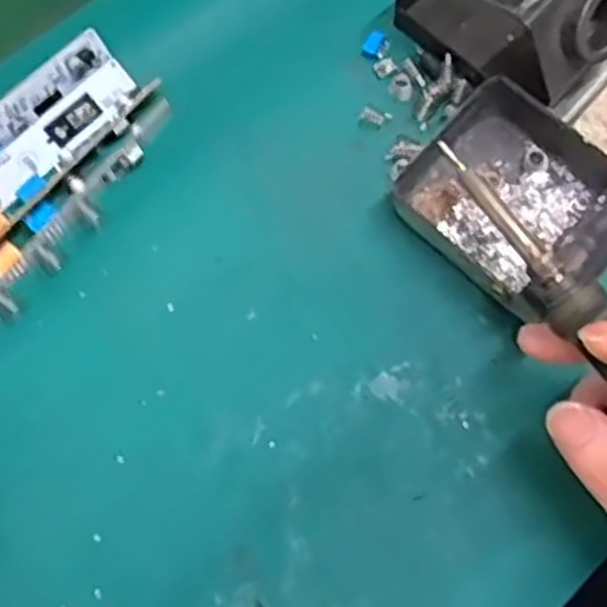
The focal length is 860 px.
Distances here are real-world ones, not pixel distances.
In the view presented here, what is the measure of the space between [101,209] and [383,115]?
136mm

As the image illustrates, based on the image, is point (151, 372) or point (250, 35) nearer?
point (151, 372)

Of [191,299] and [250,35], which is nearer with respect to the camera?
[191,299]

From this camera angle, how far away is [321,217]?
39.2cm

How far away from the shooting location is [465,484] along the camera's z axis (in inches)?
14.27

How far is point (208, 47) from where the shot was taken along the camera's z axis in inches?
17.05

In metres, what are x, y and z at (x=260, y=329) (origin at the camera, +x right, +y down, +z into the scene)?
(-0.018, 0.010, 0.385)

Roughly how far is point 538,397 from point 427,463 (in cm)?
5.3

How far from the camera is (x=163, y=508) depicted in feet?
1.209

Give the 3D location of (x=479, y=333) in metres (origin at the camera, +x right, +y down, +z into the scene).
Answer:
(0.077, 0.012, 0.377)

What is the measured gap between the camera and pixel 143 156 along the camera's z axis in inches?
15.66

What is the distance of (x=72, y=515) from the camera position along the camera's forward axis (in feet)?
1.210

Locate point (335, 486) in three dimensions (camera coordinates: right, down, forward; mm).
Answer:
(14, 72, 367)

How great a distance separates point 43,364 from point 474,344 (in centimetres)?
18.3

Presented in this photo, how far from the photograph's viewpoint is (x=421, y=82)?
1.324ft

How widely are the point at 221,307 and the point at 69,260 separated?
0.069 meters

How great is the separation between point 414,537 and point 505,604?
4.3cm

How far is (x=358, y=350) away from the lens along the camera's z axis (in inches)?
14.90

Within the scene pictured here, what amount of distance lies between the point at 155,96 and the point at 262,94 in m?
0.051

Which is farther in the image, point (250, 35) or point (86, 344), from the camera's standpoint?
point (250, 35)

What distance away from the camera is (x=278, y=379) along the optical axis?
0.379 meters
